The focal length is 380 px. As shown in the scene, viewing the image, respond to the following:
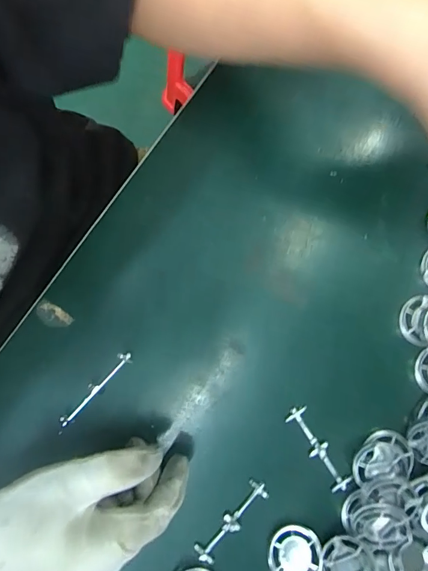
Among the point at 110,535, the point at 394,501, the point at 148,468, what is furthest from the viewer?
the point at 394,501

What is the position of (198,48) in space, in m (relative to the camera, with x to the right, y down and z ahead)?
(-0.012, -0.178, 0.288)

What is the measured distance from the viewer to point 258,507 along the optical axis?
298mm

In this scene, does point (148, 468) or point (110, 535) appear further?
point (148, 468)

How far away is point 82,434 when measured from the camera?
30.5 centimetres

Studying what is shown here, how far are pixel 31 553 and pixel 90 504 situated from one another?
0.04 meters

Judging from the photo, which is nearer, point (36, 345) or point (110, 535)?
point (110, 535)

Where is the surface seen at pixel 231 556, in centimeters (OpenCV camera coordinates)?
(1.3, 20.8, 29.5)

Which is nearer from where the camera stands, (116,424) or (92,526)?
(92,526)

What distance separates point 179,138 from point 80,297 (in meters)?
0.16

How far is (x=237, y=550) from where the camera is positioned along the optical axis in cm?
29.6

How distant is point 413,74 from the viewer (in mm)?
212

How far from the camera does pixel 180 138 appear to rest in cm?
33.1

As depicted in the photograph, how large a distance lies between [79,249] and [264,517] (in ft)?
0.85

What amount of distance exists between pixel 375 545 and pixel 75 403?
246mm

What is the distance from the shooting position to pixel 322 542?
28.9 centimetres

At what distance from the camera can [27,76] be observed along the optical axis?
0.26 metres

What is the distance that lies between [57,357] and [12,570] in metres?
0.14

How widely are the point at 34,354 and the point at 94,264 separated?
86 millimetres

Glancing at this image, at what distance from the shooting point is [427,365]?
1.009ft

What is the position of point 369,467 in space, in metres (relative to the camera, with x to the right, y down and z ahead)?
(0.118, 0.138, 0.291)

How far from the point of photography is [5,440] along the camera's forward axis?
301 millimetres

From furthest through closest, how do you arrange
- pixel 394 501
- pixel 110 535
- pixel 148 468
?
1. pixel 394 501
2. pixel 148 468
3. pixel 110 535
